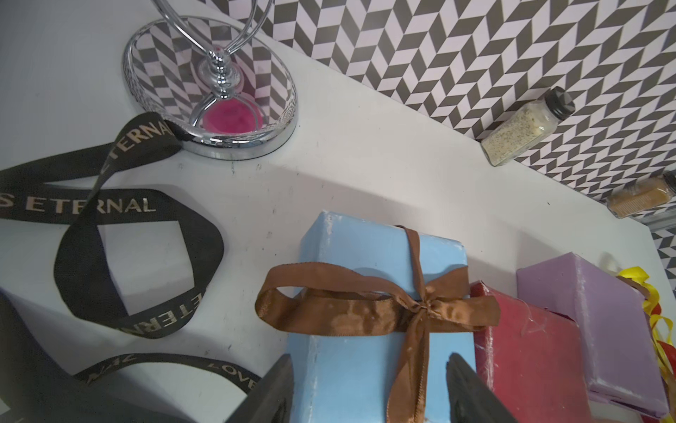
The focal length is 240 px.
In which direction and by how much should the end effector translate sideways to align with the light blue box at (343, 367)? In inches, please.
Answer: 0.2 inches to the left
